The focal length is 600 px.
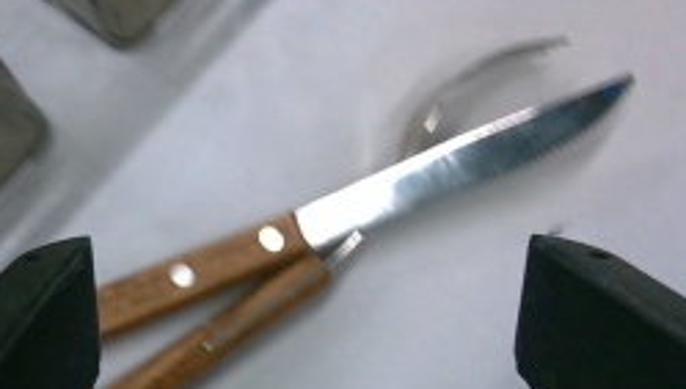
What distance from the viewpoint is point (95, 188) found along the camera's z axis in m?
0.185

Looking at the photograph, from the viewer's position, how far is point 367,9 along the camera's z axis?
0.217 m

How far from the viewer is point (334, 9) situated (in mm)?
216

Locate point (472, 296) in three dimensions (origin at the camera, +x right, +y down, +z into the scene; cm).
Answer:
(3.8, 3.1, 18.6)

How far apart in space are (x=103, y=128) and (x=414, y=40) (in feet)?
0.362

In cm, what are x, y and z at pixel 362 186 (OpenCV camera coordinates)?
(0.5, -0.2, 17.9)

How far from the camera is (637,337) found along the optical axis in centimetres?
7.7

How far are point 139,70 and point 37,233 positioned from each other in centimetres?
6.5

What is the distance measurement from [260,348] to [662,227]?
0.427 ft

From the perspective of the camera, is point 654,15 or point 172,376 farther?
point 654,15

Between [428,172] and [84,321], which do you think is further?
[428,172]

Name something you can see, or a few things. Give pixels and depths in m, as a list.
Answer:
- knife [340,238]: 0.175 m

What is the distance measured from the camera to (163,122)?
0.195 m

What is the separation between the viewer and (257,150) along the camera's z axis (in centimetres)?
19.5

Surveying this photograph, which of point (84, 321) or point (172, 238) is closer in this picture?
point (84, 321)

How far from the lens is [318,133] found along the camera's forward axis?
0.654ft

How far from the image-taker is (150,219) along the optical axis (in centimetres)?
18.4

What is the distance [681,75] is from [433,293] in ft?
0.377
